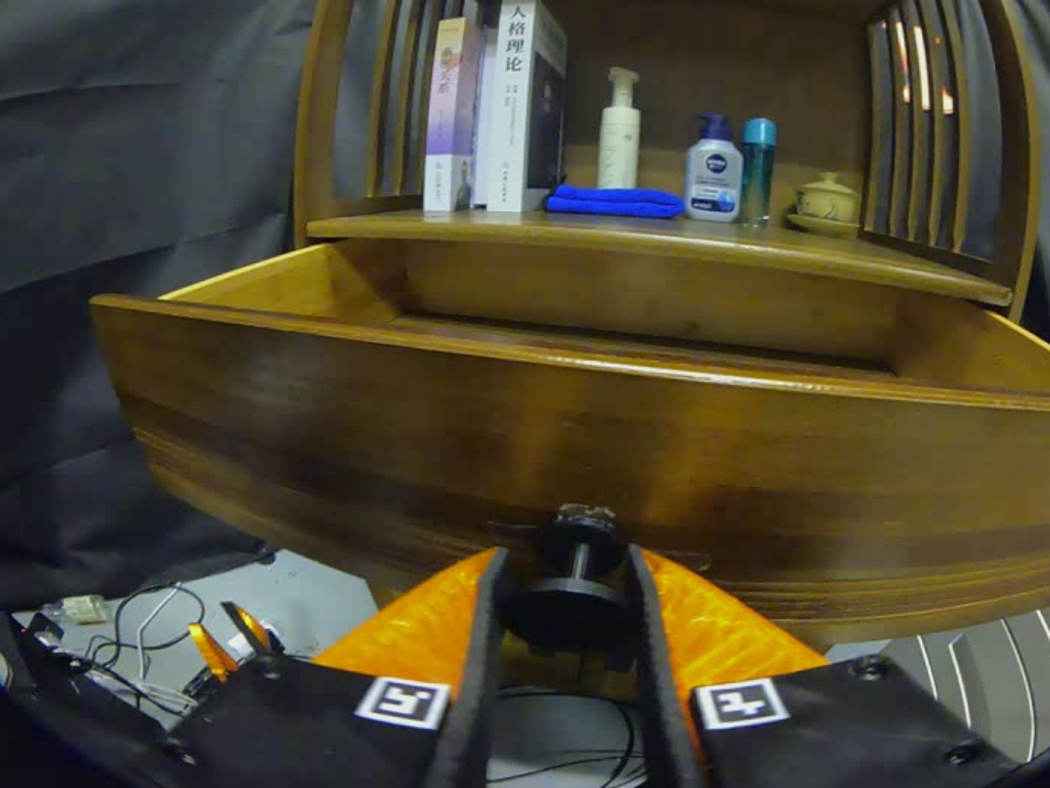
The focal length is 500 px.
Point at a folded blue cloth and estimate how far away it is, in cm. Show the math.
Position in the image: (614, 201)
Edges: (545, 199), (684, 204)
Size in the image = √((684 - 545)² + (204 - 199)²) = 139 px
Physical size ≈ 13.7 cm
Depth = focal length × physical size / size in the image = 500 × 13.7 / 139 = 49.3 cm
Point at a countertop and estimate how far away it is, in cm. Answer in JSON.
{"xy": [659, 238], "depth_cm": 29.4}
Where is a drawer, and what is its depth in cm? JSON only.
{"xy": [644, 463], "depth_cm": 13.6}
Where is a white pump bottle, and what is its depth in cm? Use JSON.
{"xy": [621, 128], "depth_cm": 49.5}
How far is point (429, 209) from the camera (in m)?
0.46
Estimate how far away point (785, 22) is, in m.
0.46
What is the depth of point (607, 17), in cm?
51.3
